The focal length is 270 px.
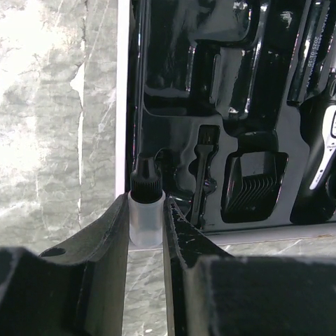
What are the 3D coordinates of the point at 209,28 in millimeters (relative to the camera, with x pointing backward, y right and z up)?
(-199, 30, 101)

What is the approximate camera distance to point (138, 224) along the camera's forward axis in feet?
0.459

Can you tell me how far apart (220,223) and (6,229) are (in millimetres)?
189

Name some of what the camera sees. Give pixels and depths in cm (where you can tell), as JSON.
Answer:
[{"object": "black comb guard", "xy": [255, 186], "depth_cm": 22.2}, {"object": "small black brush", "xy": [202, 176], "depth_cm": 20.4}, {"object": "black moulded insert", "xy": [167, 106]}]

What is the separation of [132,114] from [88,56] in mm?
69

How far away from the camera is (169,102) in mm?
206

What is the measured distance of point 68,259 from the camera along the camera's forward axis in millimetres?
67

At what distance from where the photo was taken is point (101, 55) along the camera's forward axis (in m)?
0.204

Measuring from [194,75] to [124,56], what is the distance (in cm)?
6.7

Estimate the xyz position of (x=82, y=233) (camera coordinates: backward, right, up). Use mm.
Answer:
(-91, -29, -22)

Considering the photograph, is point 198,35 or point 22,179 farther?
point 22,179

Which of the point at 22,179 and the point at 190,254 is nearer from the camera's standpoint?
the point at 190,254

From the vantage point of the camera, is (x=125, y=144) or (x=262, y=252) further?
(x=262, y=252)

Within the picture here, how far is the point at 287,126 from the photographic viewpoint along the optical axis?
0.678 ft

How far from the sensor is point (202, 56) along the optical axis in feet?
0.664

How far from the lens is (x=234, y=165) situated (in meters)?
0.209

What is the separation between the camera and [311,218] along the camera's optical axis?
0.251m

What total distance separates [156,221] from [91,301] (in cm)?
8.5
